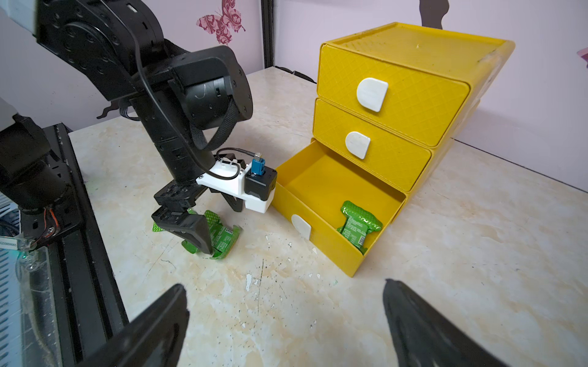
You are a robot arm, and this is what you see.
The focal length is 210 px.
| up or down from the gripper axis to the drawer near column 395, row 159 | Down. |
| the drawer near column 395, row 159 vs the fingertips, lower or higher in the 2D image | Higher. |
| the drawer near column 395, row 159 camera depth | 29 cm. |
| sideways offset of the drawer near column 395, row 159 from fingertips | 15 cm to the right. |
